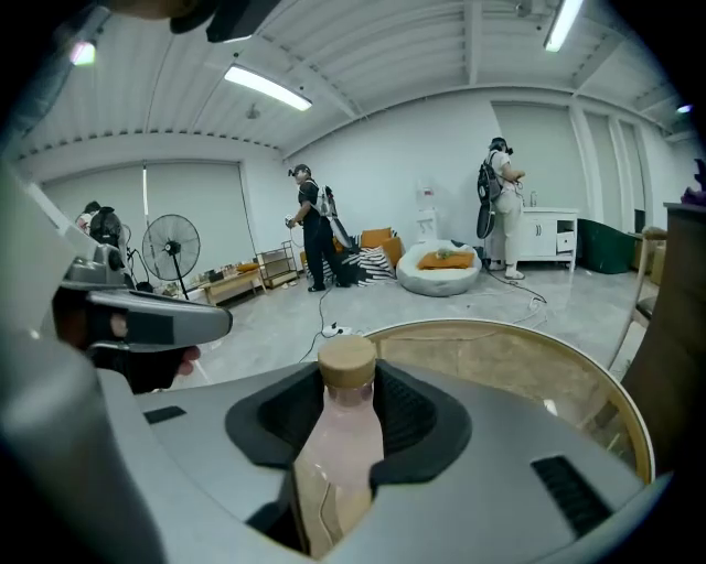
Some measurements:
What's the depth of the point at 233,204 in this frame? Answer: about 2.53 m
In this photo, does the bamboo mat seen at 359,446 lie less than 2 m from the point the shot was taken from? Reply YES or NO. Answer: bamboo mat not visible
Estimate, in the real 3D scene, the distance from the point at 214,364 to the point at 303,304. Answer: about 1.09 m
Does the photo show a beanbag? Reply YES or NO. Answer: YES
